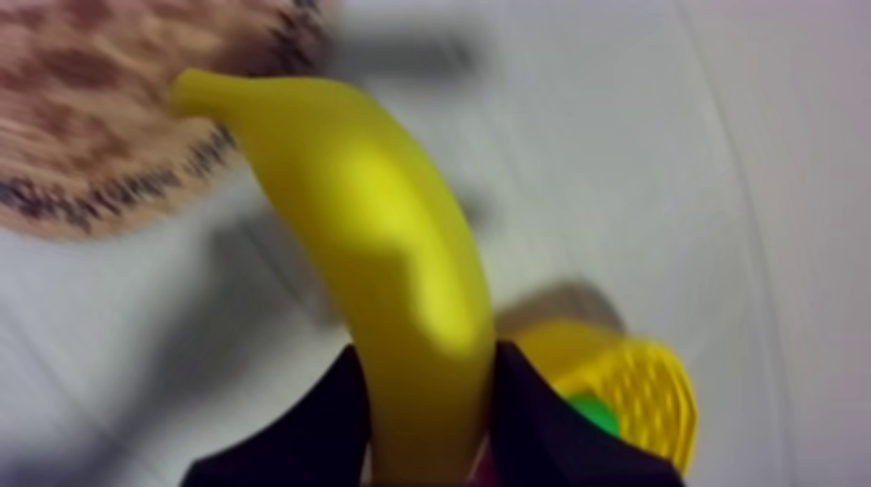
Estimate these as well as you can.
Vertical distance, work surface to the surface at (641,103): 0.0 centimetres
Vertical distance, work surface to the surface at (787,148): 5.0 centimetres
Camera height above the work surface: 29.9 centimetres
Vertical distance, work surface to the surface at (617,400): 2.5 centimetres
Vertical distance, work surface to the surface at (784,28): 8.1 centimetres
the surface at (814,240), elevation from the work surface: 5.8 centimetres
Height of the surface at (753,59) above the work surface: 4.4 centimetres
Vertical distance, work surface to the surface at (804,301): 3.5 centimetres
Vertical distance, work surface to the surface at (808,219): 5.4 centimetres
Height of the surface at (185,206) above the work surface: 0.0 centimetres
